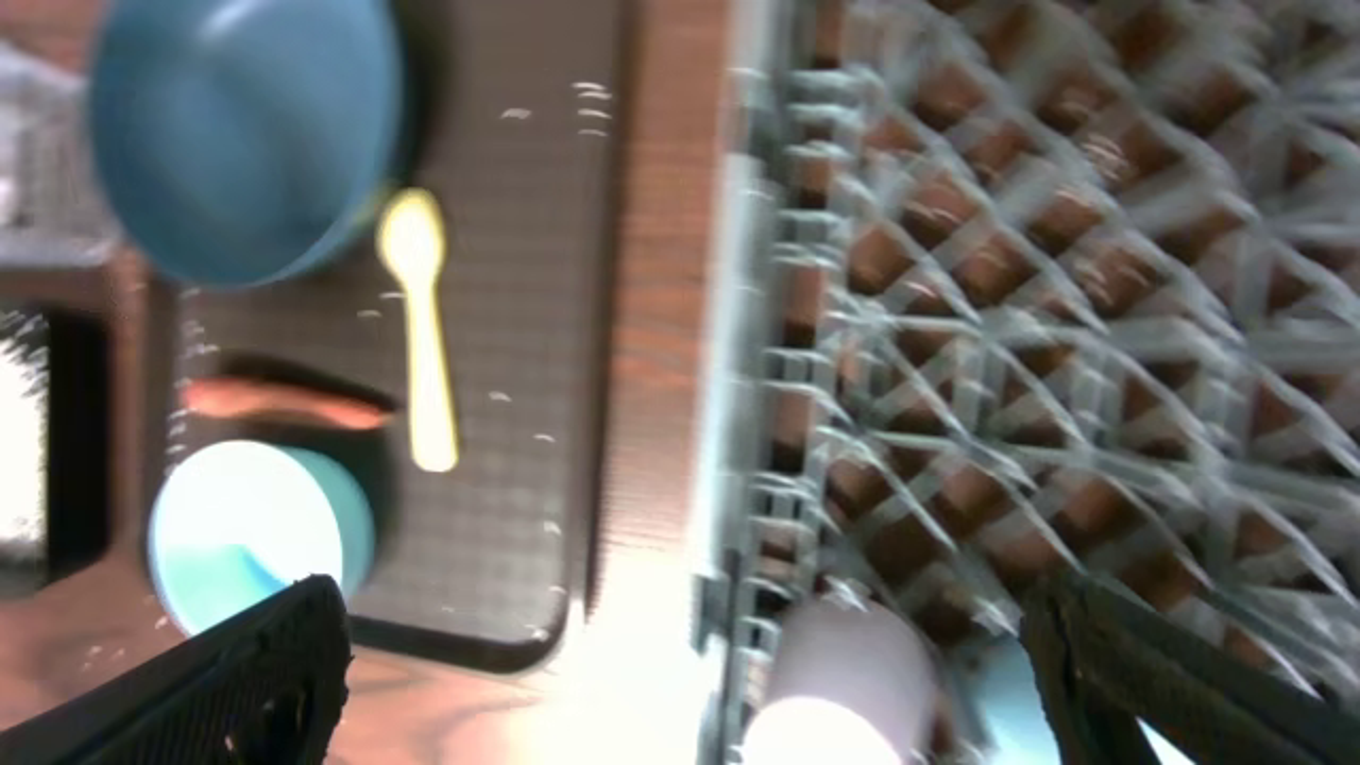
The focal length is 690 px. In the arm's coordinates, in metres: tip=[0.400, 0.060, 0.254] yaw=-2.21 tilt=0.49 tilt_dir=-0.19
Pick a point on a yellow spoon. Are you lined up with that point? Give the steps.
Yellow spoon: at (413, 224)
Going straight down, the gripper lands at: (790, 453)
Error right in the image ≈ -0.208 m
Error up in the image ≈ 0.123 m
Image right, in the arm's axes = (cos(yaw), sin(yaw)) = (cos(-2.21), sin(-2.21)) = (-0.597, -0.803)
Image up, in the arm's axes = (-sin(yaw), cos(yaw)) = (0.803, -0.597)
Move = error right × image right + error up × image up = -0.208 × (-0.597, -0.803) + 0.123 × (0.803, -0.597) = (0.223, 0.094) m
Target = tip + move = (0.400, 0.060) + (0.223, 0.094) = (0.623, 0.154) m
Distance to move = √(0.223² + 0.094²) = 0.242 m
Lined up (within 0.02 m)? 0.242 ≥ 0.02, so no
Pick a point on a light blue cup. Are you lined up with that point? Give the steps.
Light blue cup: at (262, 513)
Going straight down, the gripper lands at: (790, 453)
Error right in the image ≈ -0.312 m
Error up in the image ≈ -0.045 m
Image right, in the arm's axes = (cos(yaw), sin(yaw)) = (cos(-2.21), sin(-2.21)) = (-0.597, -0.803)
Image up, in the arm's axes = (-sin(yaw), cos(yaw)) = (0.803, -0.597)
Move = error right × image right + error up × image up = -0.312 × (-0.597, -0.803) + (-0.045) × (0.803, -0.597) = (0.150, 0.277) m
Target = tip + move = (0.400, 0.060) + (0.150, 0.277) = (0.550, 0.337) m
Distance to move = √(0.150² + 0.277²) = 0.315 m
Lined up (within 0.02 m)? 0.315 ≥ 0.02, so no
